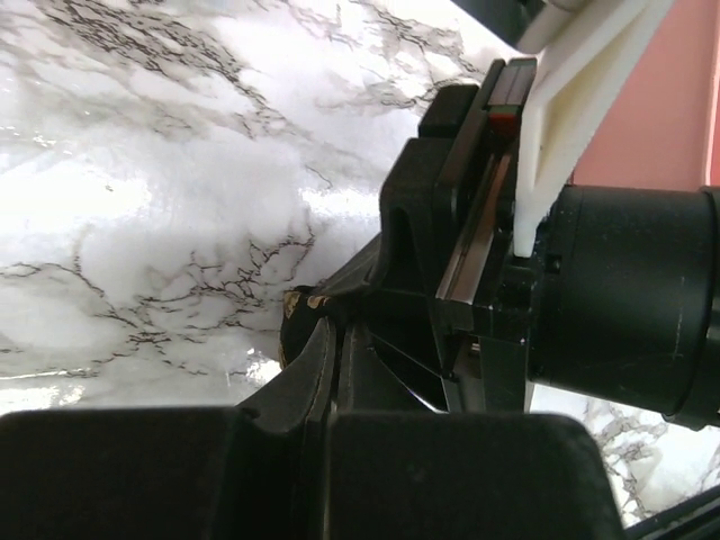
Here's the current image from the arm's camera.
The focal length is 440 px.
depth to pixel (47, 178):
16 cm
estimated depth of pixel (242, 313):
19 cm
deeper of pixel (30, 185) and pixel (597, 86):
pixel (30, 185)
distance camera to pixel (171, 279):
18 cm
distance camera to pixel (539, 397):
29 cm
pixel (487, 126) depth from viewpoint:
10 cm
